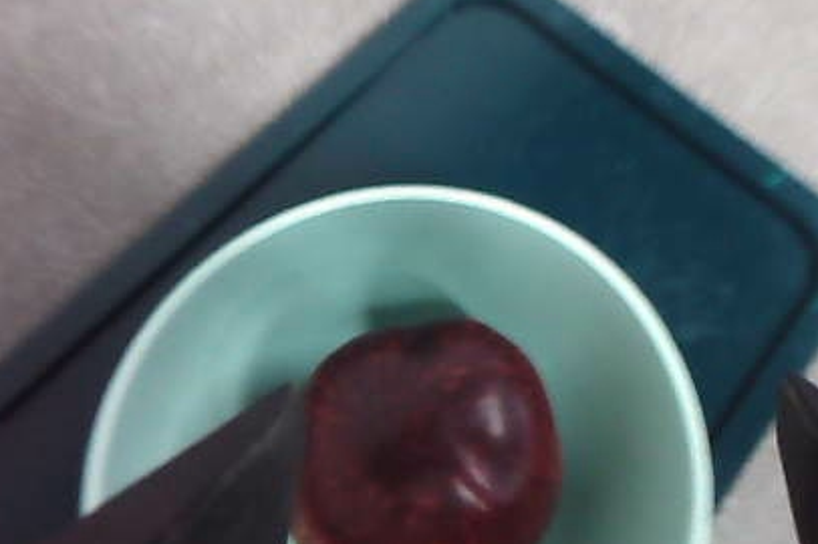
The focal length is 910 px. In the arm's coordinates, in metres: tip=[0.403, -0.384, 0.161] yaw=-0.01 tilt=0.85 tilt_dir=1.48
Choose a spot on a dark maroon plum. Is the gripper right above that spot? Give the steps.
Dark maroon plum: pixel (426, 458)
Going straight down, the gripper lands at: (516, 501)
Offset right in the picture ≈ -0.019 m
Offset up in the picture ≈ 0.007 m
Picture right, in the arm's axes = (cos(yaw), sin(yaw)) = (cos(-0.01), sin(-0.01)) = (1.000, -0.010)
Picture up, in the arm's axes = (-sin(yaw), cos(yaw)) = (0.010, 1.000)
Move = offset right · picture right + offset up · picture up = -0.019 · (1.000, -0.010) + 0.007 · (0.010, 1.000) = (-0.019, 0.007) m
Goal = tip + move = (0.403, -0.384) + (-0.019, 0.007) = (0.384, -0.377) m
Distance to move = √((-0.019)² + 0.007²) = 0.02025 m
Lined up (within 0.02 m)? 0.02025 ≥ 0.02, so no
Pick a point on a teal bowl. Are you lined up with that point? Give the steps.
Teal bowl: pixel (635, 369)
Going straight down, the gripper lands at: (516, 501)
Offset right in the picture ≈ 0.027 m
Offset up in the picture ≈ 0.029 m
Picture right, in the arm's axes = (cos(yaw), sin(yaw)) = (cos(-0.01), sin(-0.01)) = (1.000, -0.010)
Picture up, in the arm's axes = (-sin(yaw), cos(yaw)) = (0.010, 1.000)
Move = offset right · picture right + offset up · picture up = 0.027 · (1.000, -0.010) + 0.029 · (0.010, 1.000) = (0.027, 0.029) m
Goal = tip + move = (0.403, -0.384) + (0.027, 0.029) = (0.430, -0.355) m
Distance to move = √(0.027² + 0.029²) = 0.040 m
Lined up (within 0.02 m)? 0.040 ≥ 0.02, so no
